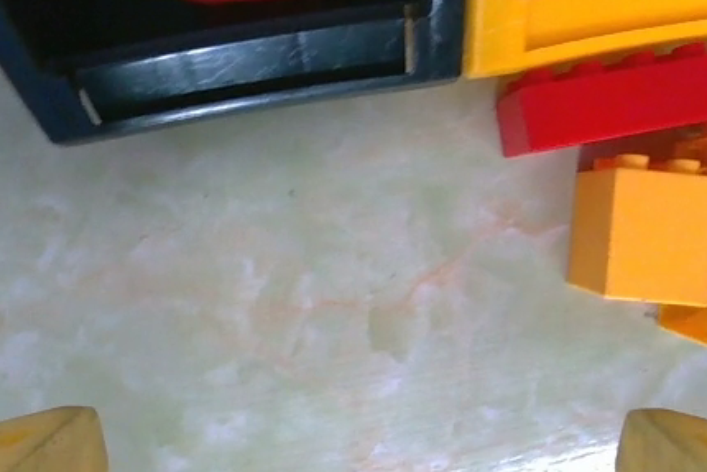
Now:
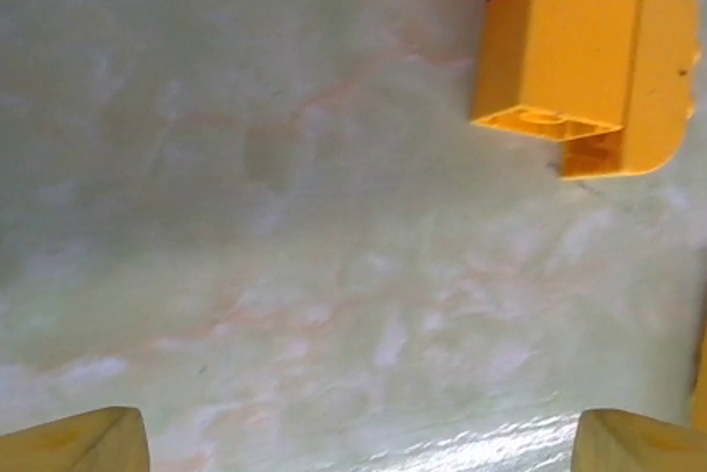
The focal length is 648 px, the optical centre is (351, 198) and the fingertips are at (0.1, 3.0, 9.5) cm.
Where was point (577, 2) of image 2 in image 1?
[658, 194]
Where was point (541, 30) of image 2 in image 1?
[624, 226]
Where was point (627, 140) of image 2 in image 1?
out of view
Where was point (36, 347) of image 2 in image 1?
out of view
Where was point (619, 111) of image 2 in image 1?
[706, 289]
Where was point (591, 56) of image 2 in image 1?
[674, 243]
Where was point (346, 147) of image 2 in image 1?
[455, 317]
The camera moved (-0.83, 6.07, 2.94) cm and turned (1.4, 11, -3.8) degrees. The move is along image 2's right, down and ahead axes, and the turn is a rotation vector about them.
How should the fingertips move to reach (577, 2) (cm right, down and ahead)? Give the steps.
In image 1: (658, 194)
Lens distortion: small
Without the rotation = (658, 194) rotated by (-1.4, -11, 3.8) degrees = (516, 225)
Disparity in y = 225 - 2 = 223 px
Pixels from centre = 225 - 198 = 27 px
Depth = (focal length * move down - pixels from centre * move ahead) / disparity = (648 * 6.07 - 27 * 2.94) / 223 = (3933.36 - 79.38) / 223 = 3853.98 / 223 = 17.3 cm
Right of the camera = (x - centre x) * depth / focal length = (577 - 351) * 17.3 / 648 = 6.0 cm
Down from the camera = (y - centre y) * depth / focal length = (2 - 198) * 17.3 / 648 = -5.2 cm
Offset = (right, down, depth) - fingertips = (6.0, -5.2, 17.3) - (0.1, 3.0, 9.5) = (5.9, -8.2, 7.8) cm
Between the fingers? no
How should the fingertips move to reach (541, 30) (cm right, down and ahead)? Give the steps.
In image 1: (624, 226)
Lens distortion: small
Without the rotation = (624, 226) rotated by (-1.4, -11, 3.8) degrees = (485, 253)
Disparity in y = 253 - 30 = 223 px
Pixels from centre = 253 - 198 = 55 px
Depth = (focal length * move down - pixels from centre * move ahead) / disparity = (648 * 6.07 - 55 * 2.94) / 223 = (3933.36 - 161.7) / 223 = 3771.66 / 223 = 16.9 cm
Right of the camera = (x - centre x) * depth / focal length = (541 - 351) * 16.9 / 648 = 5.0 cm
Down from the camera = (y - centre y) * depth / focal length = (30 - 198) * 16.9 / 648 = -4.4 cm
Offset = (right, down, depth) - fingertips = (5.0, -4.4, 16.9) - (0.1, 3.0, 9.5) = (4.9, -7.4, 7.4) cm
Between the fingers? no
